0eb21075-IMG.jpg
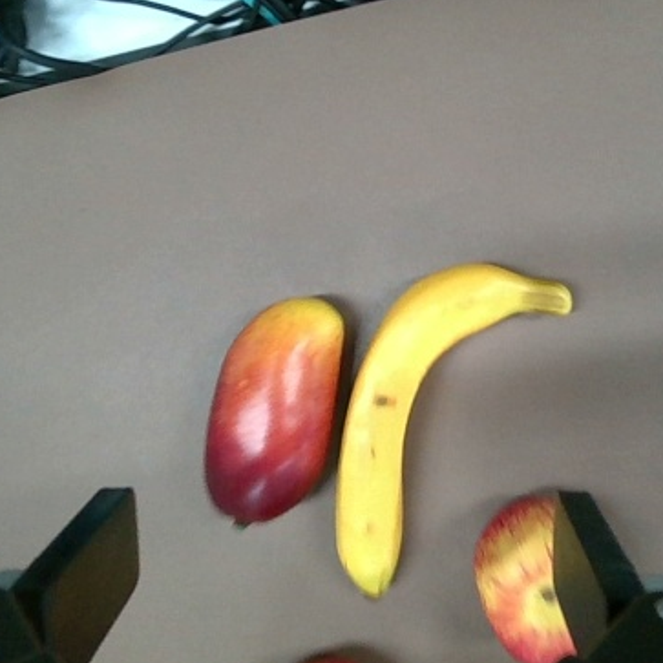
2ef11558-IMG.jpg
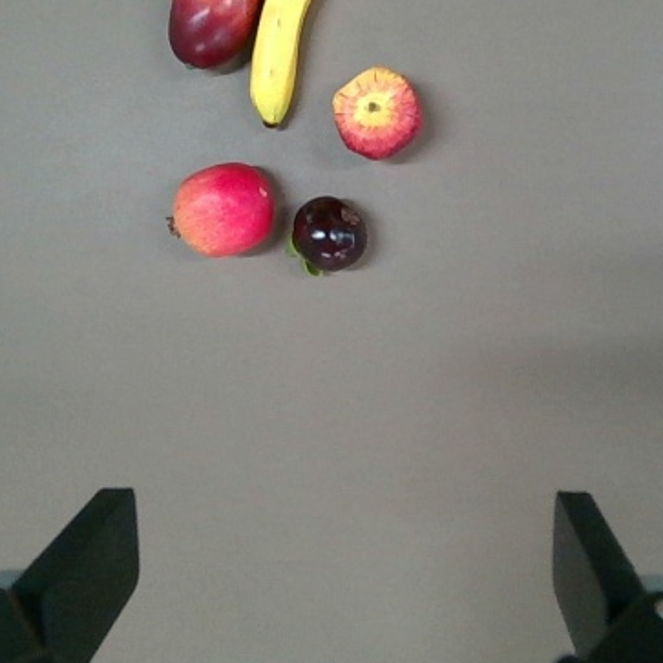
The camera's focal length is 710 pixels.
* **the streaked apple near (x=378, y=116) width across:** 7 centimetres
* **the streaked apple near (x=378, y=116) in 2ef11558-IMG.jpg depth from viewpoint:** 53 centimetres
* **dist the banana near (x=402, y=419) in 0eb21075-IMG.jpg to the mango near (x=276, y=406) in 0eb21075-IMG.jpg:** 6 centimetres
